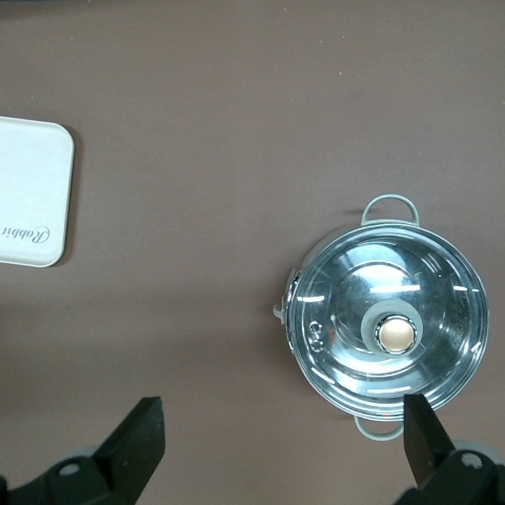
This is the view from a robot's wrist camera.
(1) Which way, and how far, should the hand shift sideways to be centered on the pot at pixel (x=382, y=310)?
Solution: 9.3 centimeters right.
(2) tcp to the pot at pixel (x=382, y=310) along the approach axis, how far
Solution: ~28.8 centimeters.
